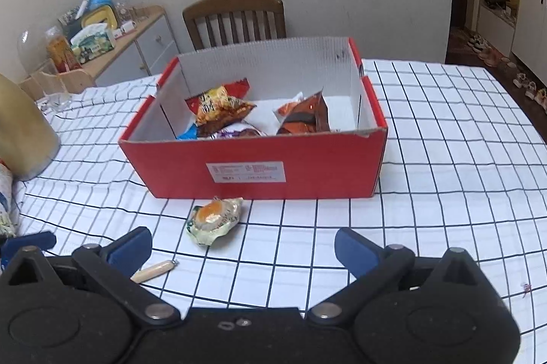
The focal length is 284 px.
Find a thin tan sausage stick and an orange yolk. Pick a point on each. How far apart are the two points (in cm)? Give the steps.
Thin tan sausage stick: pixel (153, 271), depth: about 28.4 cm
Orange yolk: pixel (214, 218), depth: about 28.9 cm
Difference across the image: about 9.2 cm
Depth difference = 28.9 - 28.4 = 0.5 cm
Distance = sqrt(difference across the image^2 + depth difference^2) = sqrt(9.2^2 + 0.5^2) = 9.2 cm
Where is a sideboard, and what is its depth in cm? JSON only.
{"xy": [129, 45], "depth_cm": 84.9}
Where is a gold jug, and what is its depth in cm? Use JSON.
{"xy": [10, 125], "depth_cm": 39.8}
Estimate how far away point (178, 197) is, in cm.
35.4
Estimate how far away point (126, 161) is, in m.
0.432
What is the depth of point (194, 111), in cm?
44.7
